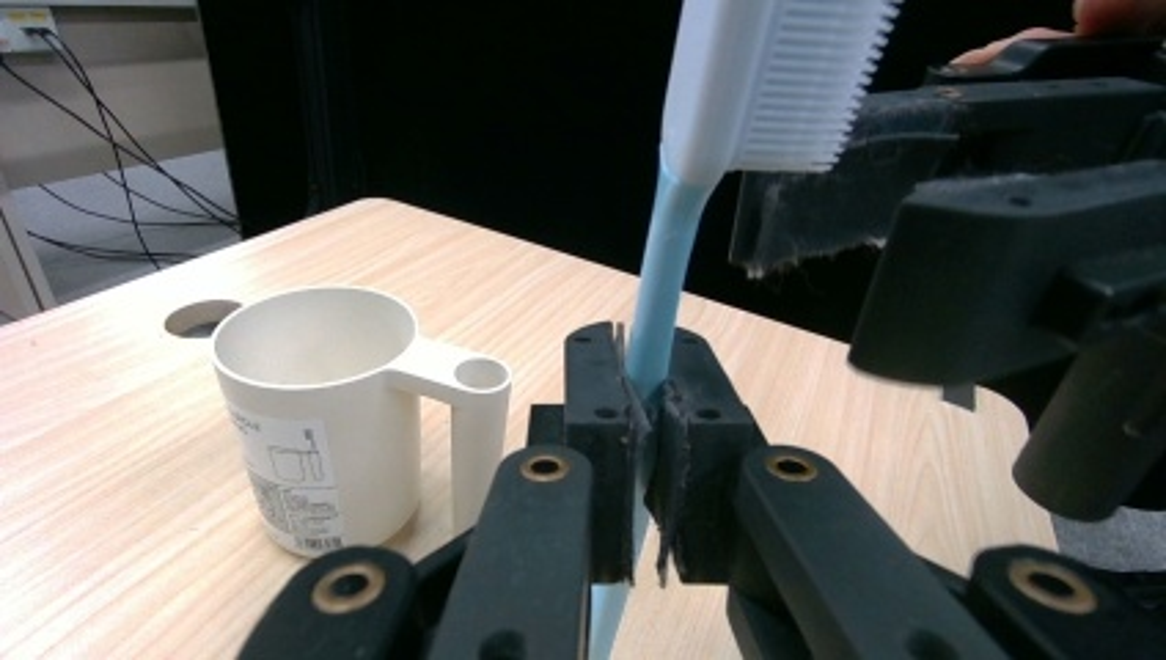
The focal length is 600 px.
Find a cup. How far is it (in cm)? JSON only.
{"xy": [328, 364], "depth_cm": 27.3}
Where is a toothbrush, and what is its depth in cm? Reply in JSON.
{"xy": [774, 59], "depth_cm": 6.6}
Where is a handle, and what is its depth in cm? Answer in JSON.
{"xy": [444, 372], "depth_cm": 21.5}
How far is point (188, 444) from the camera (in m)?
0.302
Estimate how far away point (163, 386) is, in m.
0.337
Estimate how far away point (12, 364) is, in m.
0.339
